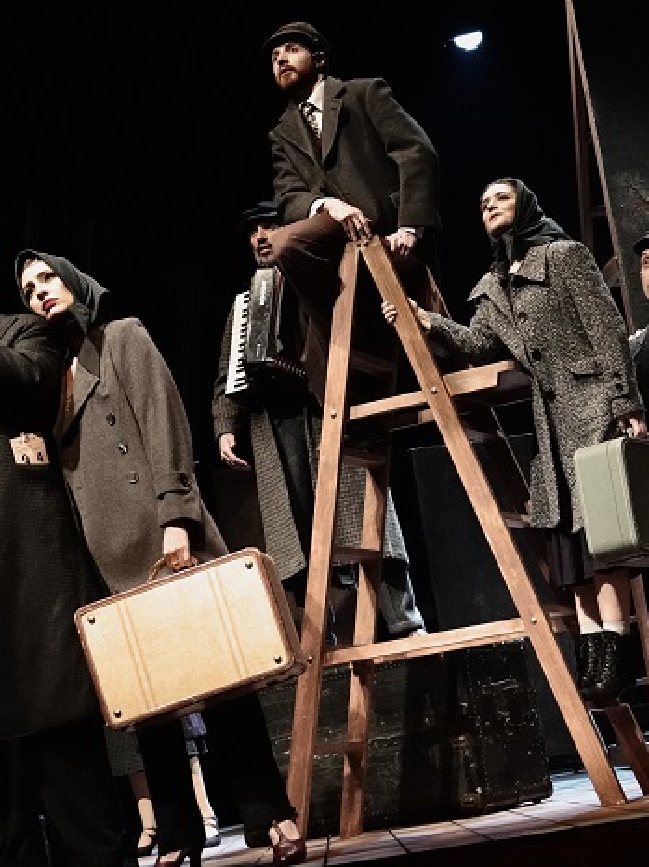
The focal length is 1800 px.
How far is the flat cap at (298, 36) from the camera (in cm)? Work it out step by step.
Edge pixels: (264, 43), (329, 44)
Actual size: about 21.2 cm
Apparent size = sqrt((329 - 264)^2 + (44 - 43)^2) = 65 px
Depth = focal length * actual size / apparent size = 1800 * 21.2 / 65 = 587.1 cm
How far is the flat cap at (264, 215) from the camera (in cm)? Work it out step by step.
Edge pixels: (241, 222), (280, 215)
Actual size: about 14.8 cm
Apparent size = sqrt((280 - 241)^2 + (222 - 215)^2) = 40 px
Depth = focal length * actual size / apparent size = 1800 * 14.8 / 40 = 666.0 cm
